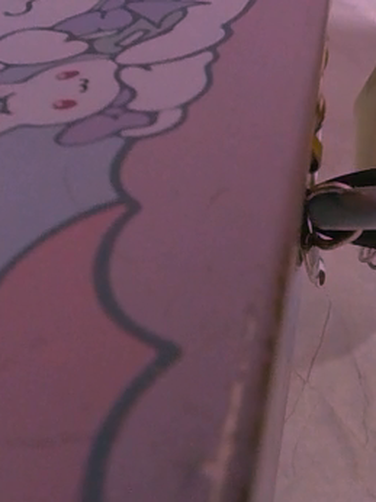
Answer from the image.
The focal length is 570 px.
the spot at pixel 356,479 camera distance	13.7 cm
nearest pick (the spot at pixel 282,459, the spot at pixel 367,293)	The spot at pixel 282,459
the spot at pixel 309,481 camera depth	13.6 cm
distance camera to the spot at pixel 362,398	15.3 cm
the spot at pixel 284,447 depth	14.0 cm
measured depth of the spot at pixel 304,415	14.7 cm
